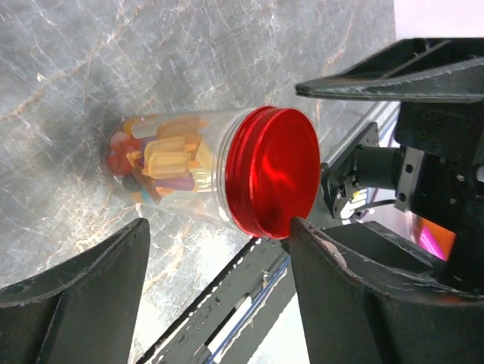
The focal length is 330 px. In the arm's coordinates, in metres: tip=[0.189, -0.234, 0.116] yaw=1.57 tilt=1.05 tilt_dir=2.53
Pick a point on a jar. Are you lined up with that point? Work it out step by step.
Jar: at (217, 166)
Going straight down, the gripper lands at: (108, 200)
Error right in the image ≈ 0.000 m
Error up in the image ≈ 0.026 m
Image right, in the arm's axes = (cos(yaw), sin(yaw)) = (cos(1.57), sin(1.57)) = (0.001, 1.000)
Image up, in the arm's axes = (-sin(yaw), cos(yaw)) = (-1.000, 0.001)
Move = error right × image right + error up × image up = 0.000 × (0.001, 1.000) + 0.026 × (-1.000, 0.001) = (-0.026, 0.000) m
Goal = tip + move = (0.189, -0.234) + (-0.026, 0.000) = (0.163, -0.234) m
Length of the move = √((-0.026)² + 0.000²) = 0.026 m
Lined up (within 0.02 m)? 0.026 ≥ 0.02, so no
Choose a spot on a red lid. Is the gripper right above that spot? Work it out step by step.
Red lid: at (273, 156)
Going straight down, the gripper lands at: (108, 200)
Error right in the image ≈ 0.018 m
Error up in the image ≈ 0.030 m
Image right, in the arm's axes = (cos(yaw), sin(yaw)) = (cos(1.57), sin(1.57)) = (0.001, 1.000)
Image up, in the arm's axes = (-sin(yaw), cos(yaw)) = (-1.000, 0.001)
Move = error right × image right + error up × image up = 0.018 × (0.001, 1.000) + 0.030 × (-1.000, 0.001) = (-0.030, 0.018) m
Goal = tip + move = (0.189, -0.234) + (-0.030, 0.018) = (0.159, -0.216) m
Length of the move = √((-0.030)² + 0.018²) = 0.035 m
Lined up (within 0.02 m)? 0.035 ≥ 0.02, so no
